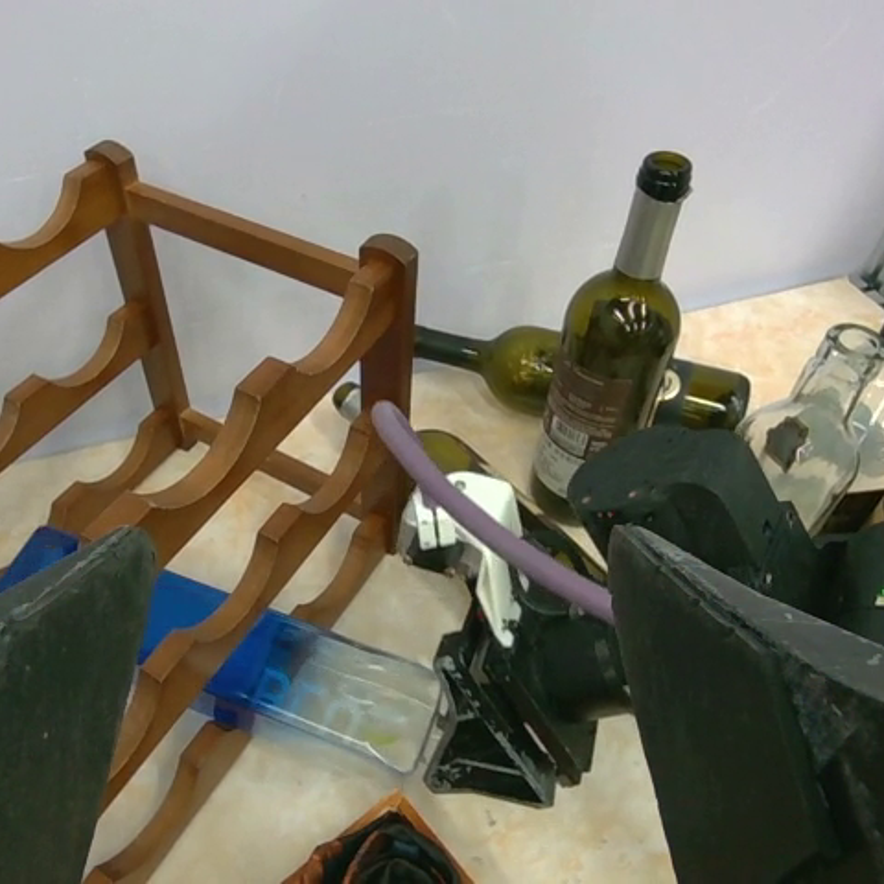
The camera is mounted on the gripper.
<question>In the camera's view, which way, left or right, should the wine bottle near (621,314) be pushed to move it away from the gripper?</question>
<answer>Right.</answer>
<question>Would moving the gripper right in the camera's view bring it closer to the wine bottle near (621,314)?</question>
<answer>Yes.</answer>
